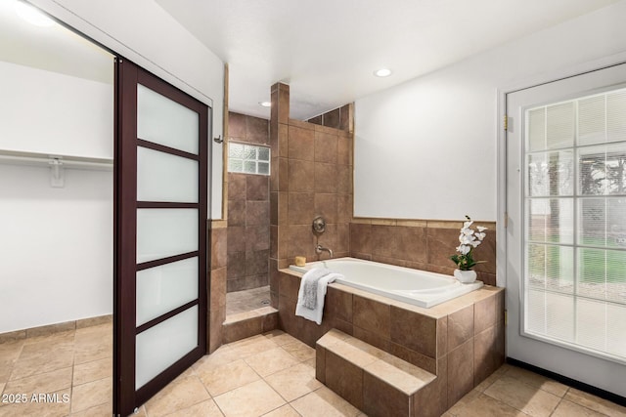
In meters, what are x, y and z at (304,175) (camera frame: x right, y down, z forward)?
(-0.10, -0.39, 3.38)

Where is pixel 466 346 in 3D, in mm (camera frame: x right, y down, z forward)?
(1047, 943, 1965)

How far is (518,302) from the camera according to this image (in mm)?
2307

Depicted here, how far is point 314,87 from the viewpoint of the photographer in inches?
128

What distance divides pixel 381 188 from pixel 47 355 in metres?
3.51

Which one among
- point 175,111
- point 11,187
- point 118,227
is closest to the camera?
point 118,227

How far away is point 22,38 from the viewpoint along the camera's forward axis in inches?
80.8

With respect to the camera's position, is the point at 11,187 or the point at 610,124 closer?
the point at 610,124

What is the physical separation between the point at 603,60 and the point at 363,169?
86.5 inches

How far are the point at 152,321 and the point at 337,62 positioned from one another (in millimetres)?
2619

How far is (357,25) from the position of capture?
214cm

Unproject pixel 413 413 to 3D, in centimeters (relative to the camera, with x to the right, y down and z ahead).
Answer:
(55, 112, 157)

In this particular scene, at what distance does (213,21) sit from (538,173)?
272 centimetres

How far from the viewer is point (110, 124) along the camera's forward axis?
292 cm

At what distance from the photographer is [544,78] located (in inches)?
85.5

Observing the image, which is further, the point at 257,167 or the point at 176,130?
the point at 257,167

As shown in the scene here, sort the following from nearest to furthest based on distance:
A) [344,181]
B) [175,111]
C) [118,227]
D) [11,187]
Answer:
1. [118,227]
2. [175,111]
3. [11,187]
4. [344,181]

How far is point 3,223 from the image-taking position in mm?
2541

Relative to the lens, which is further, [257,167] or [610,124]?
[257,167]

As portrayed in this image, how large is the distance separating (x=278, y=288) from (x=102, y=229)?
1950 millimetres

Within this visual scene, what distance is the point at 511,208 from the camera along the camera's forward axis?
236cm

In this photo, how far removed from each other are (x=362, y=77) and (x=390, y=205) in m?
1.42

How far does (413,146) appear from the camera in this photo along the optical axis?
3066mm
